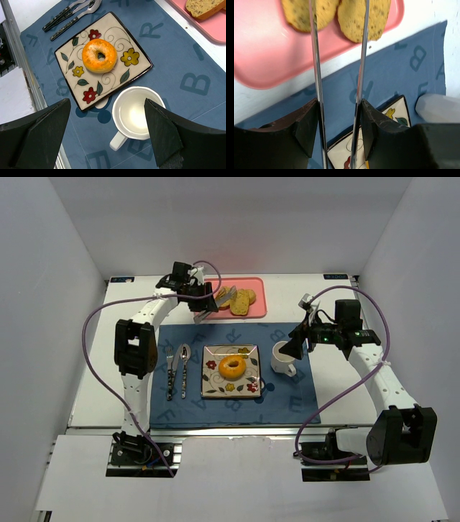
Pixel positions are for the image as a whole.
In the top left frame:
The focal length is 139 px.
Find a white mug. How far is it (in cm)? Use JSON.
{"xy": [137, 114], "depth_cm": 24.9}
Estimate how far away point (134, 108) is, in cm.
24.7
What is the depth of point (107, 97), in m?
0.34
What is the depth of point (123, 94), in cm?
23.0
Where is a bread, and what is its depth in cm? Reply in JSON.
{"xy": [99, 55], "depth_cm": 36.5}
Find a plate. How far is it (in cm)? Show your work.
Pixel: (132, 68)
Endpoints: (66, 81), (133, 38)
Apparent size = sqrt((133 - 66)^2 + (81 - 38)^2) = 80 px
True size ≈ 21.4 cm
Distance from the camera = focal length * true size / apparent size = 139 * 21.4 / 80 = 37.2 cm
